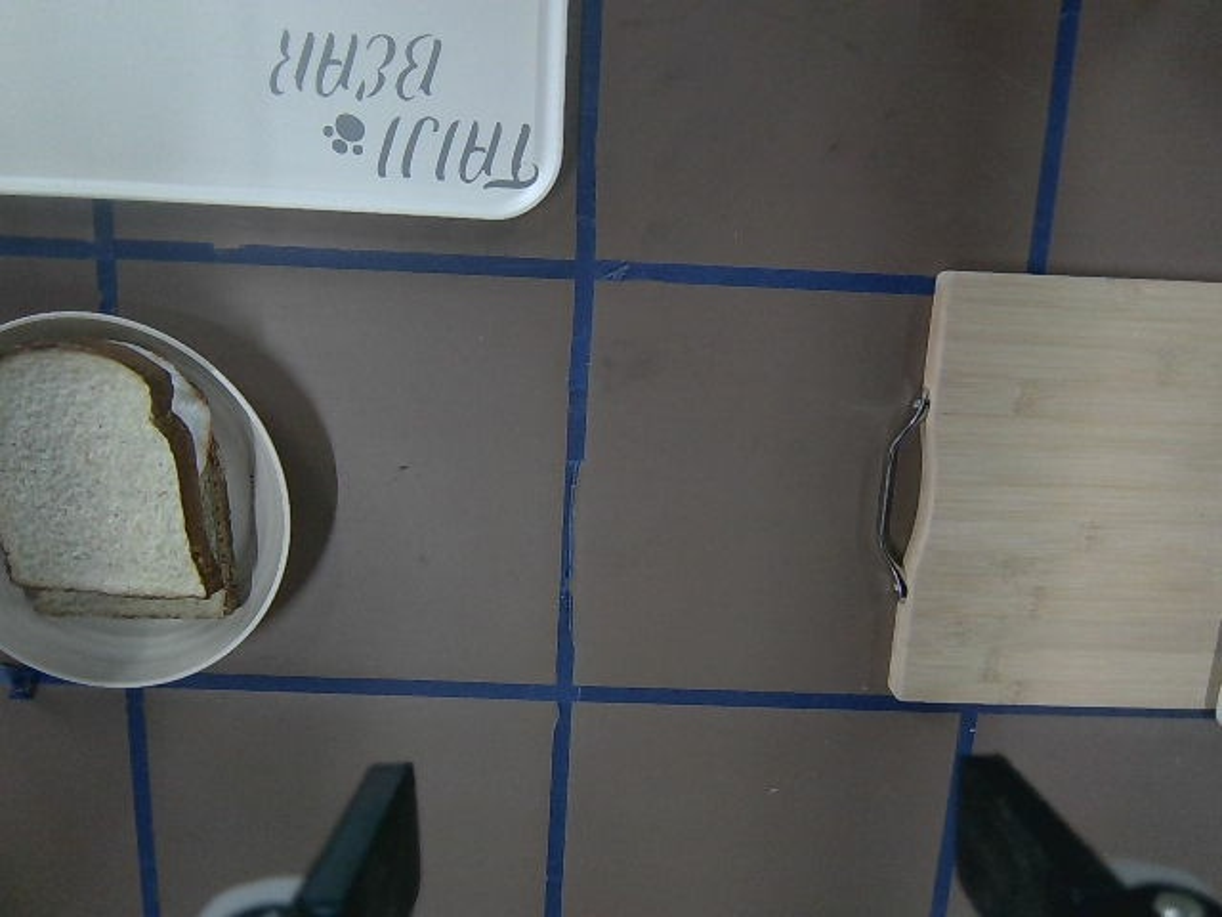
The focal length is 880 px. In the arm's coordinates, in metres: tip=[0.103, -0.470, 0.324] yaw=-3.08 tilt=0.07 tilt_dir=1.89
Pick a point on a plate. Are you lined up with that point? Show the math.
Plate: pixel (270, 554)
Where the gripper would land: (628, 471)
Gap right in the image ~ -0.193 m
Gap up in the image ~ -0.040 m
Image right, in the arm's axes = (cos(yaw), sin(yaw)) = (cos(-3.08), sin(-3.08)) = (-0.998, -0.062)
Image up, in the arm's axes = (-sin(yaw), cos(yaw)) = (0.062, -0.998)
Move = gap right * image right + gap up * image up = -0.193 * (-0.998, -0.062) + (-0.040) * (0.062, -0.998) = (0.190, 0.052) m
New position = tip + move = (0.103, -0.470) + (0.190, 0.052) = (0.293, -0.418) m
Distance to move = sqrt(0.190**2 + 0.052**2) = 0.197 m
Lined up (within 0.02 m)? 0.197 >= 0.02, so no
